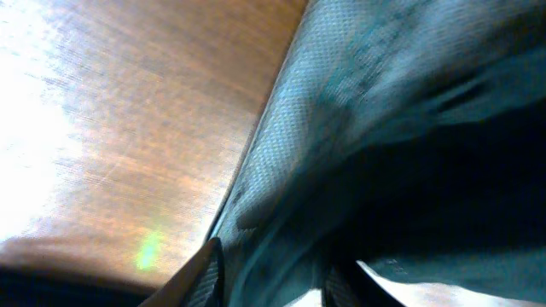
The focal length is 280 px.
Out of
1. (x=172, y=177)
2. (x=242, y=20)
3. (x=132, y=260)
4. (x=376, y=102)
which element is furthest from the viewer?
(x=132, y=260)

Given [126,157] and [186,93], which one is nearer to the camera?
[186,93]

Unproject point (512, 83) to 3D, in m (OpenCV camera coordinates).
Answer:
(0.107, -0.032, 0.123)

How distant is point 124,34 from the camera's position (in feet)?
0.35

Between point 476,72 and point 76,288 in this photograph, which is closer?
point 476,72

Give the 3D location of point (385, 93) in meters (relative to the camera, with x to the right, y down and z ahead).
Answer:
(0.051, -0.028, 0.126)

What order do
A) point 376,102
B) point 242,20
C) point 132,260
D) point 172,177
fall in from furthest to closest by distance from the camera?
point 132,260
point 172,177
point 376,102
point 242,20

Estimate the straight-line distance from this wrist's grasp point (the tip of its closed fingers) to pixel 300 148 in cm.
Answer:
5.5

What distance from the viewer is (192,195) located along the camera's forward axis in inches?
6.48

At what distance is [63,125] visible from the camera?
13.1cm

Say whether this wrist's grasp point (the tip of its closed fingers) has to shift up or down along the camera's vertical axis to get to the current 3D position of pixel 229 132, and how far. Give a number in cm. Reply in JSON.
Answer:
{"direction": "up", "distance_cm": 4.4}

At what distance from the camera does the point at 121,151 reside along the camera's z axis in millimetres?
142

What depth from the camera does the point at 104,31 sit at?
0.346ft

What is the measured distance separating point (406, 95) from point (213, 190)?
113mm

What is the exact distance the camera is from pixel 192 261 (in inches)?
2.93

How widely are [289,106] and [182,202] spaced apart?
0.09 meters

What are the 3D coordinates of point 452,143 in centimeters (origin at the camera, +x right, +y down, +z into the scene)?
(9.0, -0.5, 13.8)

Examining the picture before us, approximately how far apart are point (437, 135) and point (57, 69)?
175 millimetres

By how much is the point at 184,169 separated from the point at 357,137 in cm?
9.2

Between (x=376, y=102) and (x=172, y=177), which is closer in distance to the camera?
(x=376, y=102)

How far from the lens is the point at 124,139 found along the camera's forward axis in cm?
13.7

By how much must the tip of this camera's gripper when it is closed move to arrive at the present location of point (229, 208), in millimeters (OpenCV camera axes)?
(-25, -1, 71)

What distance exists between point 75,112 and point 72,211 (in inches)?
3.00

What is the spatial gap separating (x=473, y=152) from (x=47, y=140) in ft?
0.70

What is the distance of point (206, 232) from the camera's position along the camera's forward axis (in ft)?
0.62

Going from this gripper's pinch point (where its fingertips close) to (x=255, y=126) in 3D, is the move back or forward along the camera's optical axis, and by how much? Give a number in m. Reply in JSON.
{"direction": "forward", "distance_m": 0.040}

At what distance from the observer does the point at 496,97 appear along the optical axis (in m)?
0.13
